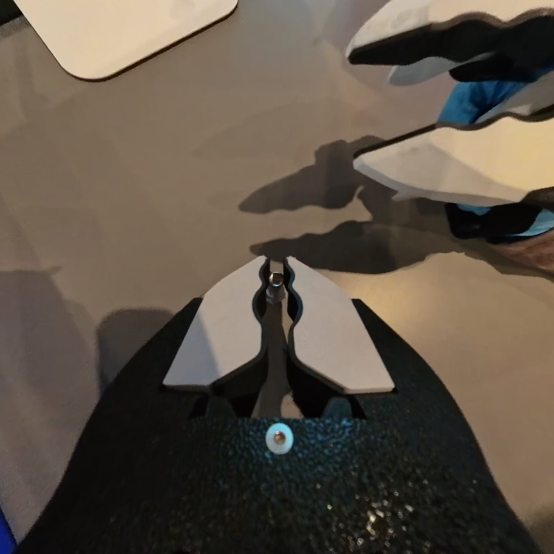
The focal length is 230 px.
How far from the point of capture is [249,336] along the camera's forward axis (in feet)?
0.257

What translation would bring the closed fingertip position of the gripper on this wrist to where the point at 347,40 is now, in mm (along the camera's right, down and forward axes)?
(64, -205, 67)

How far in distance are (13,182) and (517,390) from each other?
0.396m

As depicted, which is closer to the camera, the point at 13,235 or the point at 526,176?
the point at 526,176

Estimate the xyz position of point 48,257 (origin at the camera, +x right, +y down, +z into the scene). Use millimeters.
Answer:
(-161, -14, 164)

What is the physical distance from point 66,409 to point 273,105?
10.55 inches

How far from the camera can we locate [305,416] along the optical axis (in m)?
0.155

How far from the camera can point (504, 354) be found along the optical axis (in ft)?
0.554

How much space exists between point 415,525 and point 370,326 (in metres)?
0.051

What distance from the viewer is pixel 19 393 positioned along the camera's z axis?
149 mm

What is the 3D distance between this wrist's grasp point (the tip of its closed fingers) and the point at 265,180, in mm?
79

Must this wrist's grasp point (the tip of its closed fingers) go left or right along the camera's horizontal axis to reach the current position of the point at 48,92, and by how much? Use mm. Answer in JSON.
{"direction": "left", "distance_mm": 184}

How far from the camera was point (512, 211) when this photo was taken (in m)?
0.098

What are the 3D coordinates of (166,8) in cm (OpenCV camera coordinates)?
(-9.6, -23.3, 20.2)

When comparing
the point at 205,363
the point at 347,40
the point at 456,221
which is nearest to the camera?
the point at 205,363

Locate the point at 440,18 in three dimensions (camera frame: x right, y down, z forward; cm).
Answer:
(4.7, -7.4, 6.7)

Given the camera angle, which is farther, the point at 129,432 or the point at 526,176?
the point at 526,176

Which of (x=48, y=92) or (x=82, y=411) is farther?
(x=48, y=92)

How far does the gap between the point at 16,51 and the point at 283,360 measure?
0.328m

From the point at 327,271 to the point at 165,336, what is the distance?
0.124 m

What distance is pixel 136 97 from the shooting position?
0.190m

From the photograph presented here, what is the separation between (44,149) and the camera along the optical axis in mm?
178

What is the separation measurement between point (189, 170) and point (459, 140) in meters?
0.171

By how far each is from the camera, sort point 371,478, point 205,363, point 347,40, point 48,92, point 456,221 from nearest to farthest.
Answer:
point 371,478 < point 205,363 < point 456,221 < point 48,92 < point 347,40

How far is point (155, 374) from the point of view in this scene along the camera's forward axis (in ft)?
0.216

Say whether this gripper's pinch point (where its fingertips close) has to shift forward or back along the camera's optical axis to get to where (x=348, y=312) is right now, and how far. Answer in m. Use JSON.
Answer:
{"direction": "back", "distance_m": 0.055}

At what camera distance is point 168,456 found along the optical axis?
0.153ft
